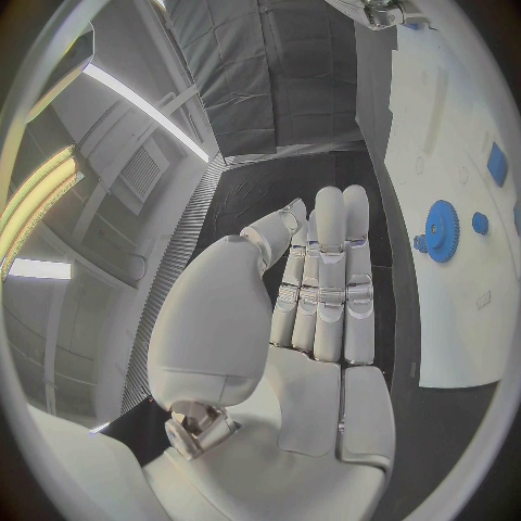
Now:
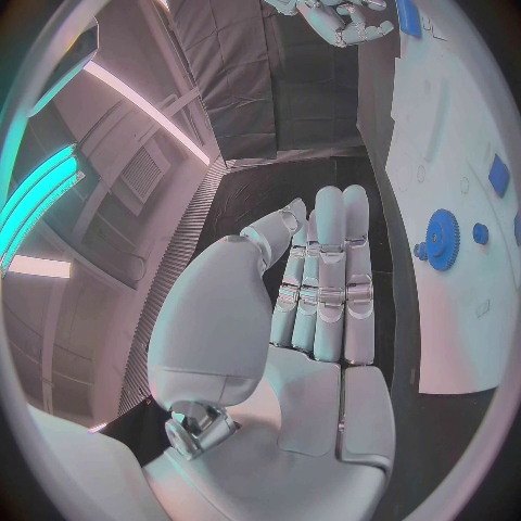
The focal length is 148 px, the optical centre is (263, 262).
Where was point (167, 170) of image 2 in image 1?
[166, 169]
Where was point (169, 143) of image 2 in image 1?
[168, 142]
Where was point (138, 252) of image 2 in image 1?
[138, 251]
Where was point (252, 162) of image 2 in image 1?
[251, 158]
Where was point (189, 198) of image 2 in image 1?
[188, 195]
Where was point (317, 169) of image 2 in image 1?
[316, 164]
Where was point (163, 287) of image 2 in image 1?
[164, 285]
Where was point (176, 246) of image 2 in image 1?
[176, 244]
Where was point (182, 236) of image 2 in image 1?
[182, 233]
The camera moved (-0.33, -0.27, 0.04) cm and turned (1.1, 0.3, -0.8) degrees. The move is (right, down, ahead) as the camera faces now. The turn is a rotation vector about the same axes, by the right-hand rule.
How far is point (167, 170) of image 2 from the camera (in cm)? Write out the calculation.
Same point in image 1: (166, 169)
Lens distortion: too large to triangulate
Depth ≈ 144.1 cm
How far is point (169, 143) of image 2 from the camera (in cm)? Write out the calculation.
Same point in image 1: (168, 142)
Lens distortion: too large to triangulate
Depth ≈ 139.7 cm
